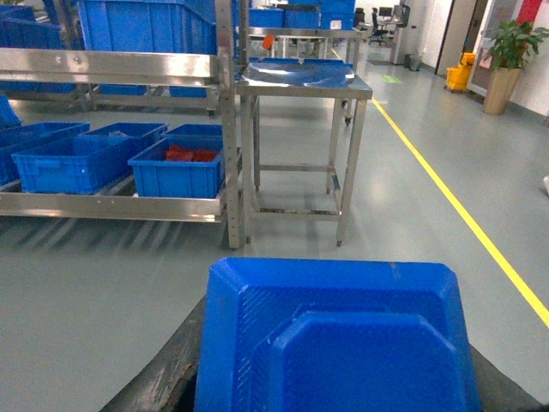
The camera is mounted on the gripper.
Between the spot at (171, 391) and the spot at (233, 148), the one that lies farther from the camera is the spot at (233, 148).
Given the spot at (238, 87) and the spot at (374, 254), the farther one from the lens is the spot at (374, 254).
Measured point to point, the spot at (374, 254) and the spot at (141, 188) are one hundred fifteen centimetres apart.
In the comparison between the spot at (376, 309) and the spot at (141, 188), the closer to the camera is the spot at (376, 309).
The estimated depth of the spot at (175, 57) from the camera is one hundred fourteen centimetres.
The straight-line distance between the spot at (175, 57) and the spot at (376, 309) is one hundred twenty-six centimetres.
